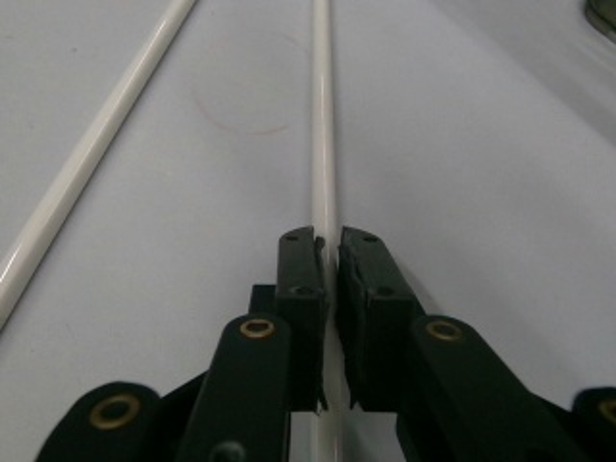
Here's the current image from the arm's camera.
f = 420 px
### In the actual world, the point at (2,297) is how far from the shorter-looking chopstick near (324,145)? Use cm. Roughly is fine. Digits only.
10

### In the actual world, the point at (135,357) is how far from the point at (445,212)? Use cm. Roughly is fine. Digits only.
9

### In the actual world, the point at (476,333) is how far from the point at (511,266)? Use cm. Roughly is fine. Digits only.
5

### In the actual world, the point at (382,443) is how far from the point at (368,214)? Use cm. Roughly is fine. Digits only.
6

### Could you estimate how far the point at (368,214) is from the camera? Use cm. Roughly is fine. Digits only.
12

